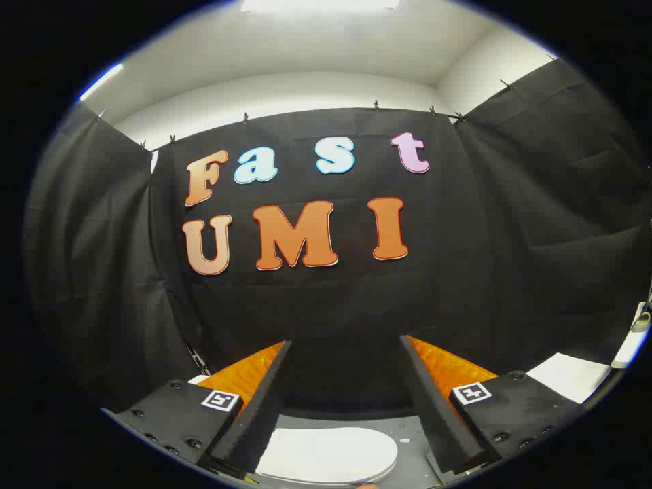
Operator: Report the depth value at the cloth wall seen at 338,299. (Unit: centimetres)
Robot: approx. 99.1 cm
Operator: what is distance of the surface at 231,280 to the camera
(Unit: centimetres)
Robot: approx. 102.8 cm
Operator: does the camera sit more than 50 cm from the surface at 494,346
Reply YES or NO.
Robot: YES
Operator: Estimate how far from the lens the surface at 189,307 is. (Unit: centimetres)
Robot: approx. 107.4 cm
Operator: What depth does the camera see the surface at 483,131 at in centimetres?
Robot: approx. 96.2 cm
